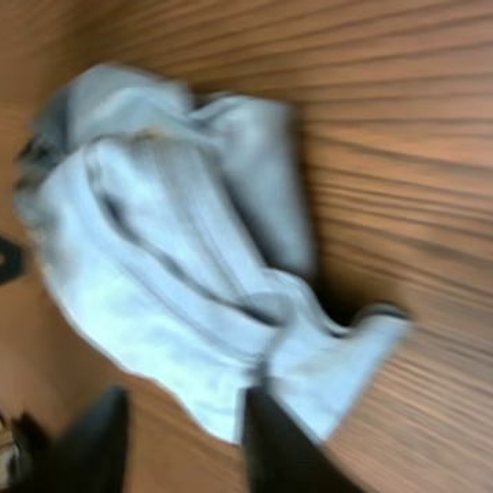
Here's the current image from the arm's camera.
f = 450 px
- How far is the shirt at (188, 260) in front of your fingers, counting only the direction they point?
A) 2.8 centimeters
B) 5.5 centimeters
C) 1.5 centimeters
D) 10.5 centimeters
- D
